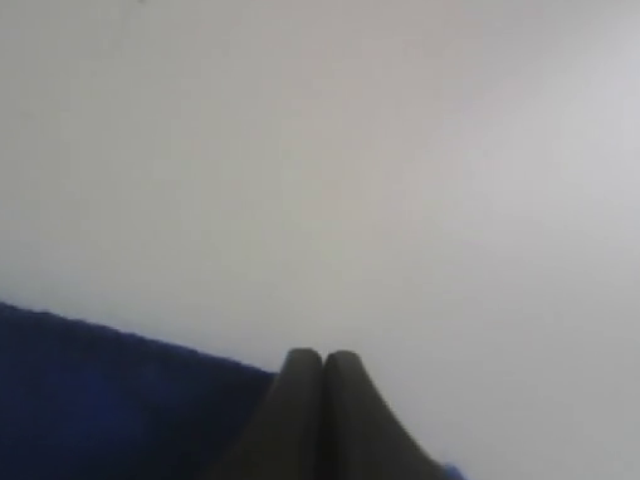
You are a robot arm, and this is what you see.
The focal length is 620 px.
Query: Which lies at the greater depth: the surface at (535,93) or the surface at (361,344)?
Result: surface at (535,93)
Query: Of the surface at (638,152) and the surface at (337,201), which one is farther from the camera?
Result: surface at (638,152)
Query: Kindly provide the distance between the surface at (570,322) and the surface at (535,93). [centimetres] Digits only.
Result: 6.1
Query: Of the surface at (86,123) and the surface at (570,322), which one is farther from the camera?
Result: surface at (570,322)
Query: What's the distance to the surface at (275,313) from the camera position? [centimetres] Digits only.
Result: 13.8
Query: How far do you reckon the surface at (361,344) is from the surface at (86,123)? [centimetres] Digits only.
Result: 7.8
